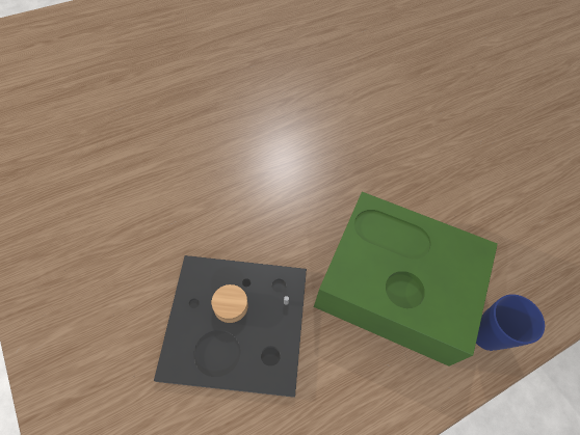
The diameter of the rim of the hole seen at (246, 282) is 1.1 centimeters.
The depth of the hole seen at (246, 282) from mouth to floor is 0.8 centimeters.
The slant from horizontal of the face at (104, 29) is 0°.
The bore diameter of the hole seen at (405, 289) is 4.4 centimeters.
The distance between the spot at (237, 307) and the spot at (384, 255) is 17.9 centimeters.
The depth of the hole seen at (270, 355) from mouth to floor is 0.8 centimeters.
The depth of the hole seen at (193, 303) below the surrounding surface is 0.5 centimeters.
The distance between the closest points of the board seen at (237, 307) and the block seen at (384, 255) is 1.3 centimeters.
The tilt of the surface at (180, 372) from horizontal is 0°.
